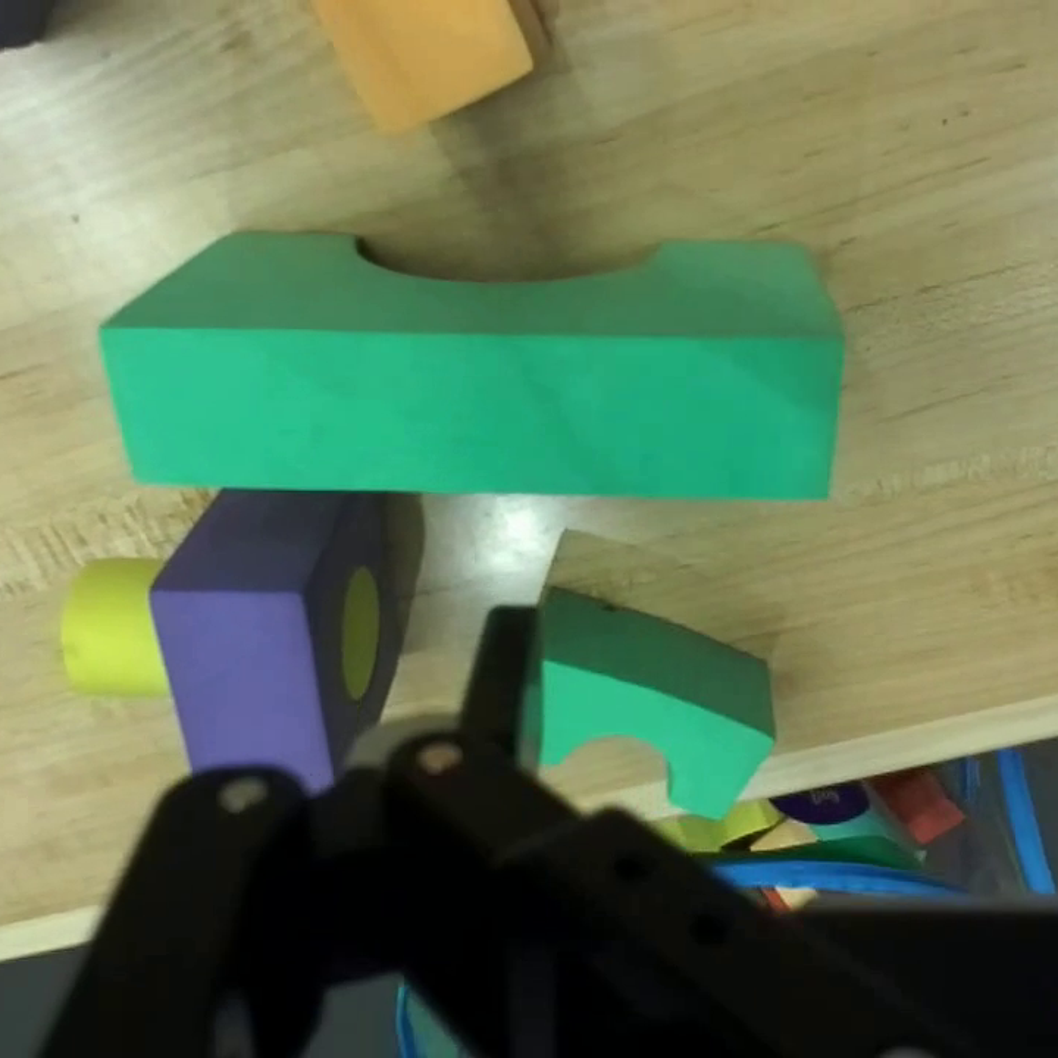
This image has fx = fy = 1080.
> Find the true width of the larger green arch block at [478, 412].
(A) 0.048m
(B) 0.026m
A
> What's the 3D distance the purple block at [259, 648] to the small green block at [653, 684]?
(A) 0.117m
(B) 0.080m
A
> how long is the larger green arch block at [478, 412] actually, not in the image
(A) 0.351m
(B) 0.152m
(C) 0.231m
B
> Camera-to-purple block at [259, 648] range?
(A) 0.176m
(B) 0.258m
B
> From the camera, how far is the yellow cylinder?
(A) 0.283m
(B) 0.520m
A
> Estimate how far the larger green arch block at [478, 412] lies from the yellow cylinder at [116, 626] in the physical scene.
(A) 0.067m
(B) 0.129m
B
